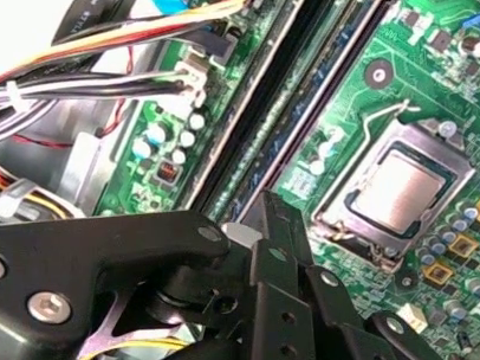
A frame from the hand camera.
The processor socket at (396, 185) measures 6.5 cm across.
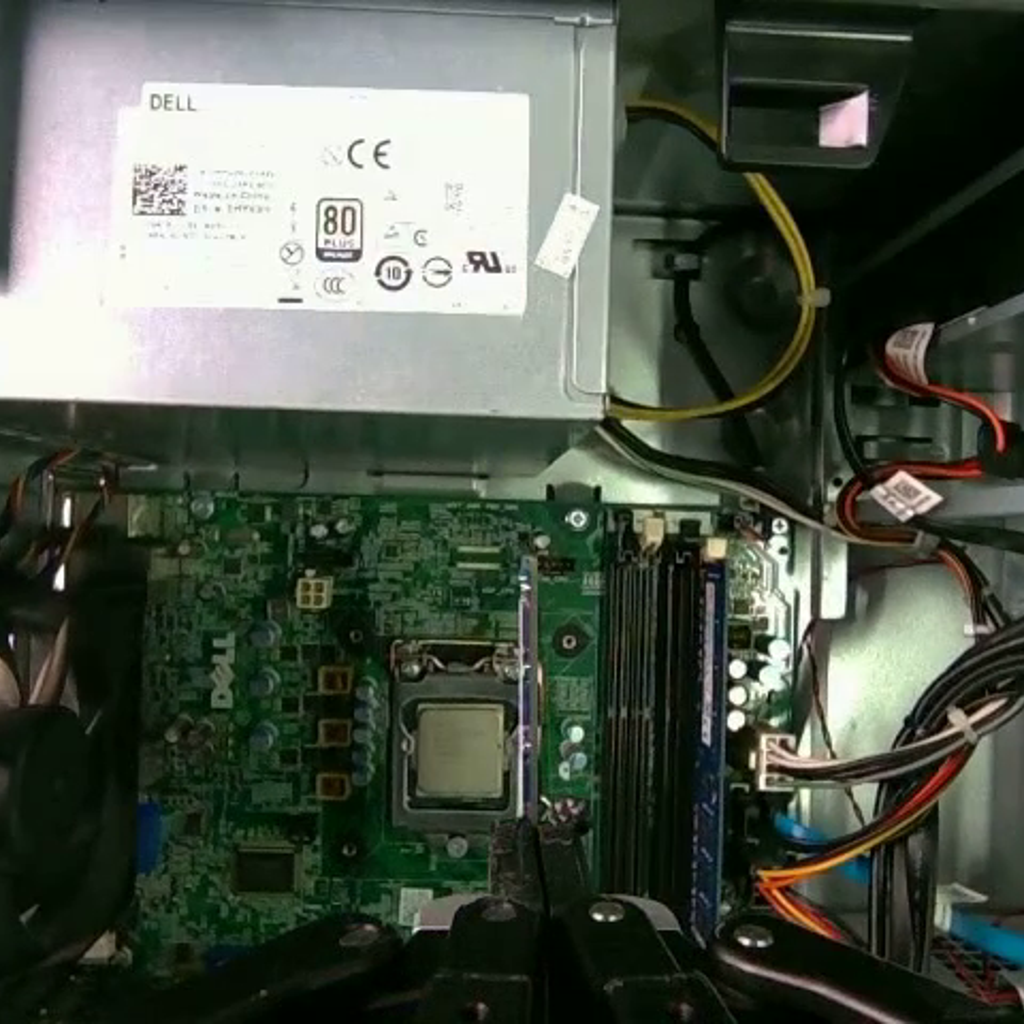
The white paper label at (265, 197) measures 4.2 cm across.
